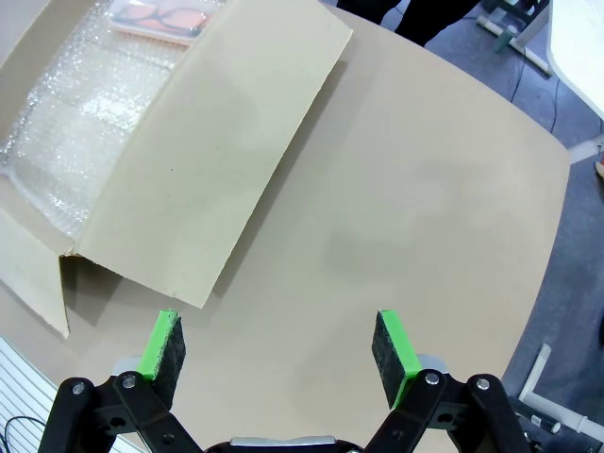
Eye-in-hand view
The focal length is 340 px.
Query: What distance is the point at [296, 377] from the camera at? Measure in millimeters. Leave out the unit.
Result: 333
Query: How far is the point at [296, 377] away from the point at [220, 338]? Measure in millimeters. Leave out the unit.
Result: 89
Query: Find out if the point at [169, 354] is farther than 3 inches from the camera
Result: Yes.
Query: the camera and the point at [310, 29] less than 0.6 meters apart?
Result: Yes.
